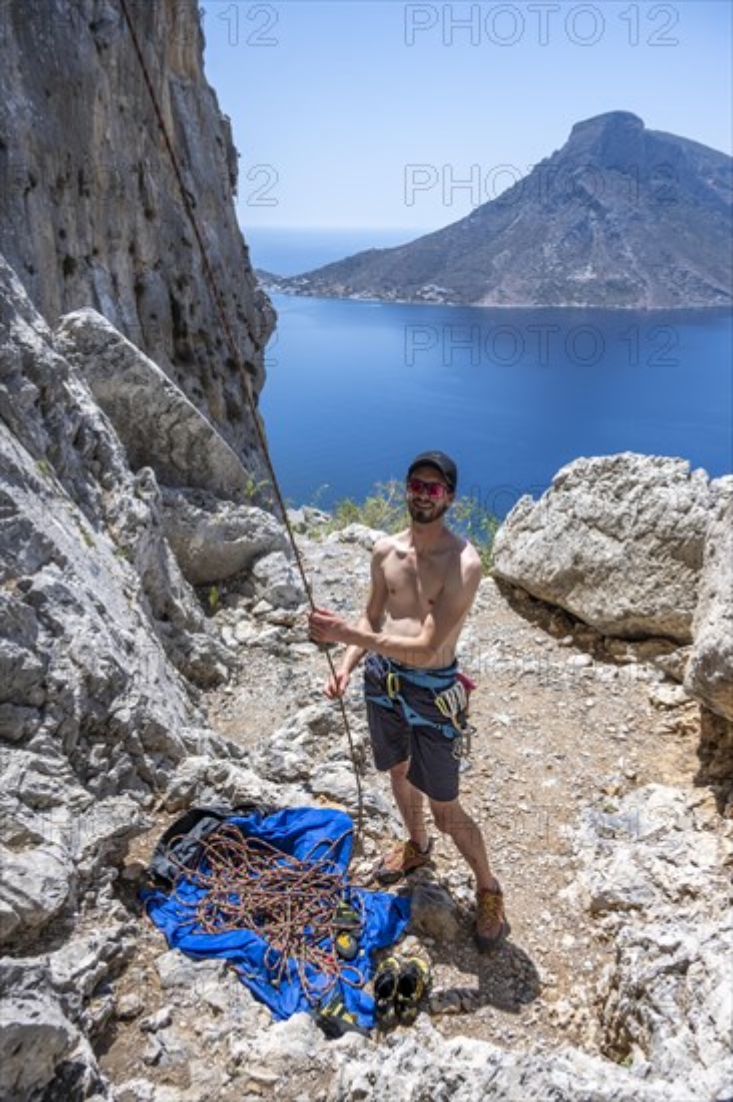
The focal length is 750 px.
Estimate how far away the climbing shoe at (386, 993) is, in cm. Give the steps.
Edges: (388, 956), (384, 1029)
Physical size across the view ≈ 33.3 cm
Apparent size = √((388 − 384)² + (1029 − 956)²) = 73 px
Distance from the camera = focal length × physical size / apparent size = 750 × 33.3 / 73 = 342.1 cm
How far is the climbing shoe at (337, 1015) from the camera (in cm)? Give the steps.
Edges: (335, 996), (365, 1035)
Physical size across the view ≈ 21.1 cm
Apparent size = √((365 − 335)² + (1035 − 996)²) = 49 px
Distance from the camera = focal length × physical size / apparent size = 750 × 21.1 / 49 = 323.0 cm
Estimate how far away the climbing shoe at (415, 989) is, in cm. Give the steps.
Edges: (416, 956), (407, 1023)
Physical size across the view ≈ 31.5 cm
Apparent size = √((416 − 407)² + (1023 − 956)²) = 68 px
Distance from the camera = focal length × physical size / apparent size = 750 × 31.5 / 68 = 347.4 cm
